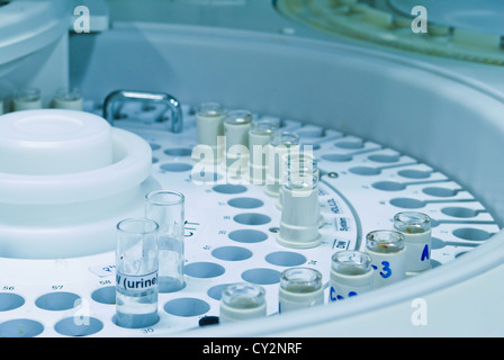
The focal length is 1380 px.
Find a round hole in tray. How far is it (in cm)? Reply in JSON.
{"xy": [79, 326], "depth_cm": 47.5}
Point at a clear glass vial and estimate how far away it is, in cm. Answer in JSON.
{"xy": [136, 273], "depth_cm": 47.4}
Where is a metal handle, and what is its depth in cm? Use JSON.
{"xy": [144, 99], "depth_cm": 66.2}
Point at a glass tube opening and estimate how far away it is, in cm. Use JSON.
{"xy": [300, 280], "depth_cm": 45.0}
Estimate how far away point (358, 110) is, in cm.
67.9
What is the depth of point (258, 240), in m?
0.554
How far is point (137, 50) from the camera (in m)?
0.724
